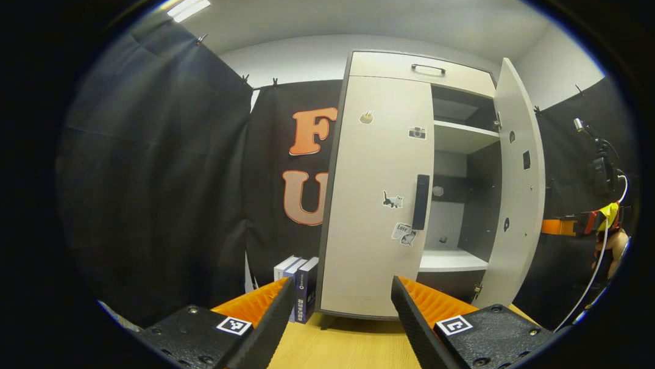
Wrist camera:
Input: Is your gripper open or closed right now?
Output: Your gripper is open.
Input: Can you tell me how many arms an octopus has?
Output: An octopus has eight arms.
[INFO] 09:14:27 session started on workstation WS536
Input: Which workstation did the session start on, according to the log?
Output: WS536
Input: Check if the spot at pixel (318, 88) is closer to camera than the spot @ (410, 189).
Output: nope
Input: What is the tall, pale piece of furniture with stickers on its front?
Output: A cabinet
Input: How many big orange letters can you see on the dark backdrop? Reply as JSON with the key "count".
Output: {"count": 2}
